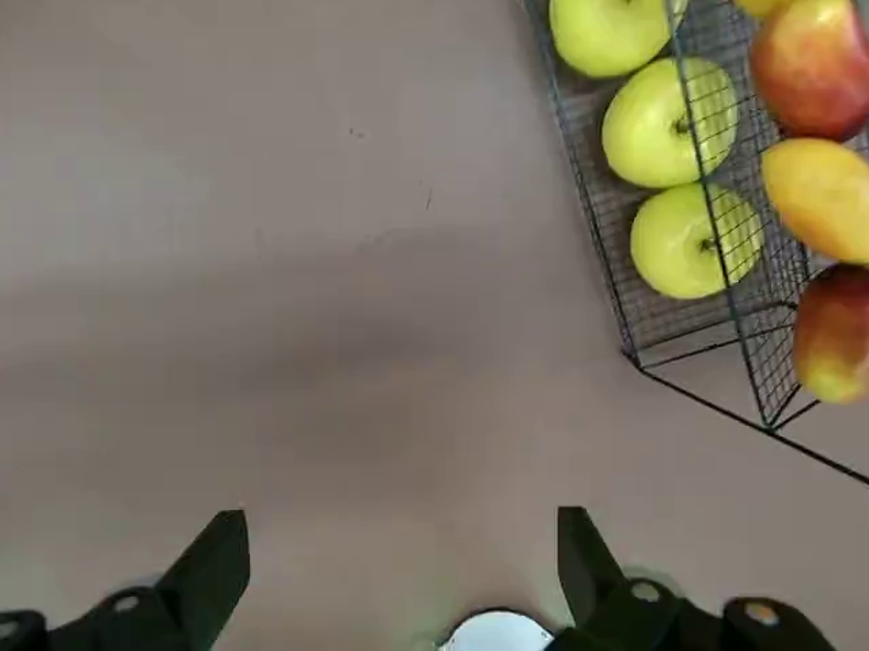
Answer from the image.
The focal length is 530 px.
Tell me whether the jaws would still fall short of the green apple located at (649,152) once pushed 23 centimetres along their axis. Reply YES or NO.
YES.
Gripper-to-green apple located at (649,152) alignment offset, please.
19 centimetres to the right, 17 centimetres up.
